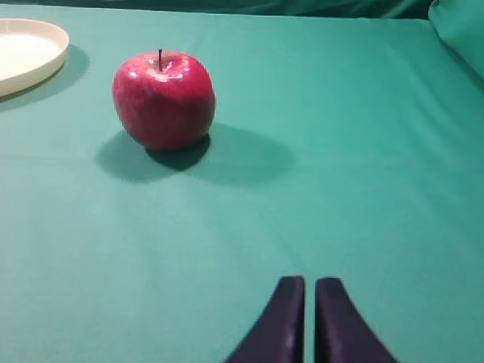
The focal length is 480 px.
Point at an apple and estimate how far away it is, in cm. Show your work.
Position in the image: (163, 100)
Opposite edges: (153, 52), (176, 148)
Apparent size = √((176 − 153)² + (148 − 52)²) = 99 px
True size ≈ 7.4 cm
Depth = focal length × true size ÷ apparent size = 480 × 7.4 ÷ 99 = 35.9 cm
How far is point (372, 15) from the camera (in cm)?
72.2
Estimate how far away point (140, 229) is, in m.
0.33
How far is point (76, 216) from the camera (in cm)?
33.6
